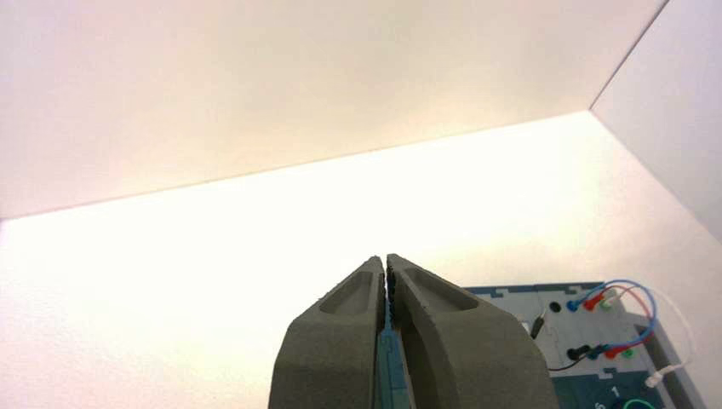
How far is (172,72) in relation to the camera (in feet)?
1.471

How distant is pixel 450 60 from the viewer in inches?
22.73

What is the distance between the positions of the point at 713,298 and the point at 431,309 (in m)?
0.731

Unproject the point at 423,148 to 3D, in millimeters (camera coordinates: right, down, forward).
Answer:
(121, -109, 701)

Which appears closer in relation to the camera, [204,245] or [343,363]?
[343,363]

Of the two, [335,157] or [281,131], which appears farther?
[335,157]

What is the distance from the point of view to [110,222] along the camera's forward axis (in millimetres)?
549

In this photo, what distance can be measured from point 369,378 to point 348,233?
508 mm

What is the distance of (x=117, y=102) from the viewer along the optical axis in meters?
0.454

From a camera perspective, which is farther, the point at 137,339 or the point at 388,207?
the point at 388,207

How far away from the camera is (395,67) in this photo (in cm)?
55.3

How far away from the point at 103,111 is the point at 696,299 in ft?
2.927

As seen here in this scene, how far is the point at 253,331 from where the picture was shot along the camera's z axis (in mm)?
478

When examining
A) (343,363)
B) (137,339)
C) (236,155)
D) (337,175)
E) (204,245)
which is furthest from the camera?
(337,175)

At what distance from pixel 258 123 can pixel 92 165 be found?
23.7 centimetres

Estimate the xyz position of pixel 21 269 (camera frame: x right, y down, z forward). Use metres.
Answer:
(-0.458, 0.086, 0.495)

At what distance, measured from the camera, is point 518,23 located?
1.853ft

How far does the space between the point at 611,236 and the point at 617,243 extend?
14 millimetres

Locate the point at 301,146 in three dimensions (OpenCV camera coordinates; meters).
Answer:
(-0.096, -0.099, 0.617)

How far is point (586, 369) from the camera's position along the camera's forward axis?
40.6 centimetres

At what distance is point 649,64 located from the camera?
684mm

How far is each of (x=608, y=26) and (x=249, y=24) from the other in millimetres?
604

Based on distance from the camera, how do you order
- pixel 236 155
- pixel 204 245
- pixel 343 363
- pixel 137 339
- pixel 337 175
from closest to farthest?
pixel 343 363 → pixel 137 339 → pixel 204 245 → pixel 236 155 → pixel 337 175
